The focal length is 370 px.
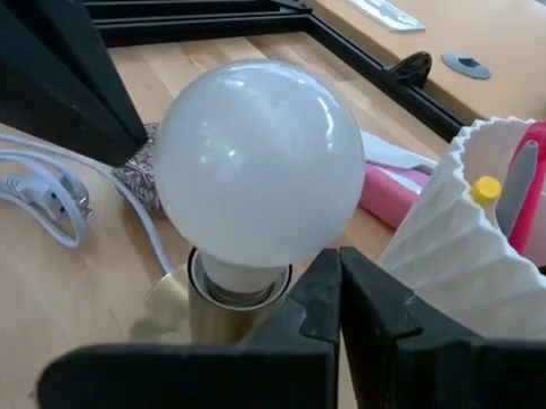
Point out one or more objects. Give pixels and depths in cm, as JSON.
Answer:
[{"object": "cup", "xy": [535, 250], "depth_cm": 16.7}]

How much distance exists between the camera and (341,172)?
89 millimetres

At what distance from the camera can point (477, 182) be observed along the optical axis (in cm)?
12.1

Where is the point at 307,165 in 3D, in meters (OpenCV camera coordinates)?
(0.008, -0.009, 0.085)

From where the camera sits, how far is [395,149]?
10.95 inches

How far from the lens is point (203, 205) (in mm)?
87

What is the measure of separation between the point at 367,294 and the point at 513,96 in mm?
522

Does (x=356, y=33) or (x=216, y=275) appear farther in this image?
(x=356, y=33)

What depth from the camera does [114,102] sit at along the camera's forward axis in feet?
0.33

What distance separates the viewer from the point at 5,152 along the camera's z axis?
0.24m

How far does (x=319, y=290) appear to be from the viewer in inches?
2.93

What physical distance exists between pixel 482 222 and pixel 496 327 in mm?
36

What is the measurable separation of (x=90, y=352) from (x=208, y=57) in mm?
405

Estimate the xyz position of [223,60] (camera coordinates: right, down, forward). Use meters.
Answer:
(-0.052, -0.155, 0.401)

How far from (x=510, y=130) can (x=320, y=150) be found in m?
0.13

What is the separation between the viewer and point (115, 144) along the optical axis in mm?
99

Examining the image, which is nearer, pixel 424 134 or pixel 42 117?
pixel 42 117

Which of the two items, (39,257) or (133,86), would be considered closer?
(39,257)
